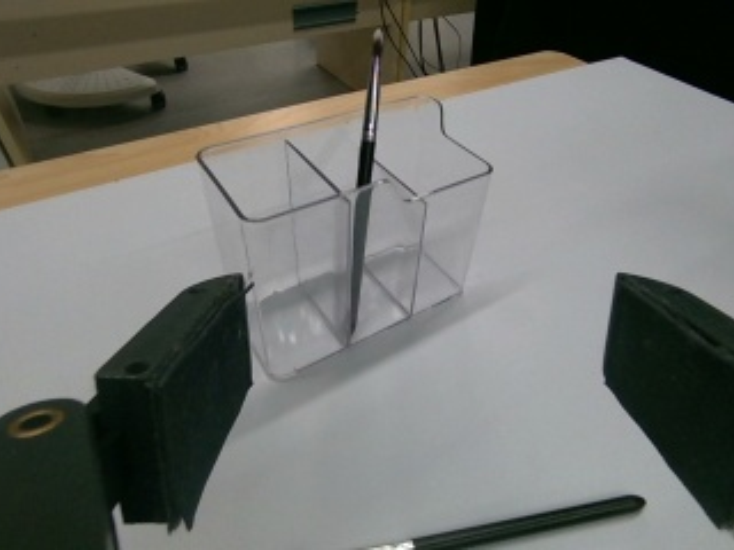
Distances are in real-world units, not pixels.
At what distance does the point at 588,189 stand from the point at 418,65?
1.607m

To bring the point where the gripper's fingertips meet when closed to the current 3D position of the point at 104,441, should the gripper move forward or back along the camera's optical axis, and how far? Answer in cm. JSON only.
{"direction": "back", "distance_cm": 4.8}

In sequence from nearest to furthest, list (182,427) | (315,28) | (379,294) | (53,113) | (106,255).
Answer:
(182,427)
(379,294)
(106,255)
(315,28)
(53,113)

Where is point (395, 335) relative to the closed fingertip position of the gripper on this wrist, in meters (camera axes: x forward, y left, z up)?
(0.162, -0.004, -0.027)

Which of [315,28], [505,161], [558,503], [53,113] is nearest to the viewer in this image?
[558,503]

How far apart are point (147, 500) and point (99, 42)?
4.636 ft

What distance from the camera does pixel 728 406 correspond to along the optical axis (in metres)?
0.068

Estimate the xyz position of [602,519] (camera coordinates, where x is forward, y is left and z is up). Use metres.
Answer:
(0.204, -0.098, -0.102)

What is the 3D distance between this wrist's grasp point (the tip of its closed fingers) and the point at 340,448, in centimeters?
13.6

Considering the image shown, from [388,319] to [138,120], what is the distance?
1.700 m

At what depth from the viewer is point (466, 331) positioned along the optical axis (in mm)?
278

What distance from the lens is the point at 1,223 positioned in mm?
334

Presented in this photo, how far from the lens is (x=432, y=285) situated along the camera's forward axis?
273mm

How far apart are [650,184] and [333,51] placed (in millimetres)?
1812

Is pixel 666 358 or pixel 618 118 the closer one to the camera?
pixel 666 358

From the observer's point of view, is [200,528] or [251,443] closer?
[200,528]

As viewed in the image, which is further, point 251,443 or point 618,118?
point 618,118

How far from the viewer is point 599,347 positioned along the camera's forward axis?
272mm

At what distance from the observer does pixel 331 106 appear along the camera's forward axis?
524mm

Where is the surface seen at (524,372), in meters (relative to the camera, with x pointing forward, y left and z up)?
(0.258, -0.082, -0.051)

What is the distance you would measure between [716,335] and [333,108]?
492 mm

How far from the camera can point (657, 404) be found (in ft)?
0.271

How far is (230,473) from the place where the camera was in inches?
8.44

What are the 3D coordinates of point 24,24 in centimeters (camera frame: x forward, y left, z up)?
(109.8, 75.7, 55.5)

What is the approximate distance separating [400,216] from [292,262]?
5.3 centimetres

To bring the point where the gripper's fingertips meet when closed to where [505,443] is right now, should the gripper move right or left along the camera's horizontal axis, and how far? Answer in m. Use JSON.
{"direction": "right", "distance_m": 0.052}

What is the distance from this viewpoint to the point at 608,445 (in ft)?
0.752
